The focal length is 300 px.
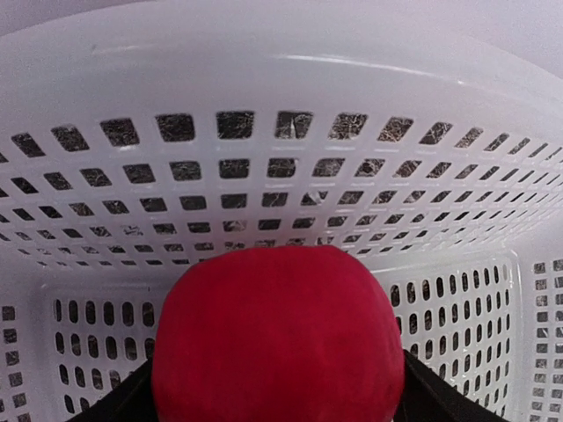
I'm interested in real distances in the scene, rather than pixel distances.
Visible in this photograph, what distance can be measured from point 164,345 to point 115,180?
0.039 meters

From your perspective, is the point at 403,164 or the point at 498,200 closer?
the point at 403,164

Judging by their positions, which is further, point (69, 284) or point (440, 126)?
point (69, 284)

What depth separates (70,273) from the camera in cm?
11.0

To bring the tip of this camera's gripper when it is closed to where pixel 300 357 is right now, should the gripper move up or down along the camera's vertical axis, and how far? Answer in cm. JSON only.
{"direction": "up", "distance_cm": 2.5}

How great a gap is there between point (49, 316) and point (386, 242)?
0.511 feet

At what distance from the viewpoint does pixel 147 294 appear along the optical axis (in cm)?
12.1

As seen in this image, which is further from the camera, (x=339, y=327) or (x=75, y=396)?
(x=75, y=396)

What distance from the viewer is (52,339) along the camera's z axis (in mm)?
108

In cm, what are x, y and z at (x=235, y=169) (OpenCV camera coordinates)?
(-0.8, -0.9, 6.3)

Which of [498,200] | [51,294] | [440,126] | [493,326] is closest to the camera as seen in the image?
[440,126]

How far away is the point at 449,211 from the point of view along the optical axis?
0.094 metres

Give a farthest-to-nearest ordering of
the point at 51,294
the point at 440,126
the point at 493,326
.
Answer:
the point at 493,326 > the point at 51,294 > the point at 440,126

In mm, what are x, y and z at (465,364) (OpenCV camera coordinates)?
(107, 85, 130)

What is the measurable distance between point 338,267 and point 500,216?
3.57 inches

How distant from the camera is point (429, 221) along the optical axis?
0.326ft

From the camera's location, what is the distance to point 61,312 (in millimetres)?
112

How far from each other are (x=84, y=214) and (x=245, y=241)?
5.1cm

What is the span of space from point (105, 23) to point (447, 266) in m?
0.169

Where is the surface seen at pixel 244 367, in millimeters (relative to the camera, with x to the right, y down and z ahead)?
(-6, 31, 54)

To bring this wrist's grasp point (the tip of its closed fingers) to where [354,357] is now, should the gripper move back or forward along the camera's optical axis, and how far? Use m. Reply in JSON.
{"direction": "back", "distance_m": 0.035}

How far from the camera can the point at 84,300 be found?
0.116 metres

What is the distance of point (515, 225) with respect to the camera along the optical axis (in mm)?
119

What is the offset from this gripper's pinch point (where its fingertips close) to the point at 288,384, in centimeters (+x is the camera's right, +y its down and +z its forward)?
(0.0, -2.0, -4.0)

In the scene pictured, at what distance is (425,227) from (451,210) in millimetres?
13

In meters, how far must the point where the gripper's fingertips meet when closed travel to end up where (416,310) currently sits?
0.081

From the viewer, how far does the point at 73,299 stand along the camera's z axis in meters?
0.115
